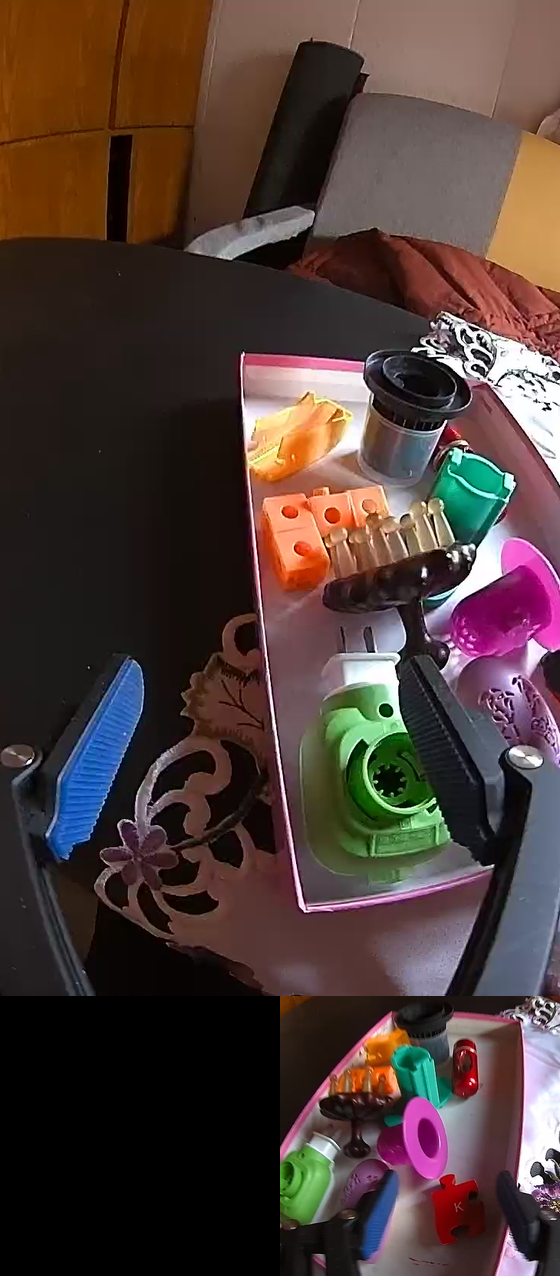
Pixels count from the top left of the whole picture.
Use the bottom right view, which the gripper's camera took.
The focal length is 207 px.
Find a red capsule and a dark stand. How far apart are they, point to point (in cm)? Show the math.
Red capsule: at (465, 1068), depth: about 18.8 cm
Dark stand: at (357, 1106), depth: about 13.6 cm
Offset in the image plane: about 8.9 cm
Depth offset = 18.8 - 13.6 = 5.2 cm
Straight-line distance = sqrt(offset in the image plane^2 + depth offset^2) = sqrt(8.9^2 + 5.2^2) = 10.3 cm
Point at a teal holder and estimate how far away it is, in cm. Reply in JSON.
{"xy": [421, 1076], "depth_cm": 14.9}
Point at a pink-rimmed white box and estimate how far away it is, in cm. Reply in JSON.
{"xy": [519, 1100], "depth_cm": 16.4}
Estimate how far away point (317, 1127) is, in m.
0.181
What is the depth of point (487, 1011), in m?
0.312
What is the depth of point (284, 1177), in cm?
12.0
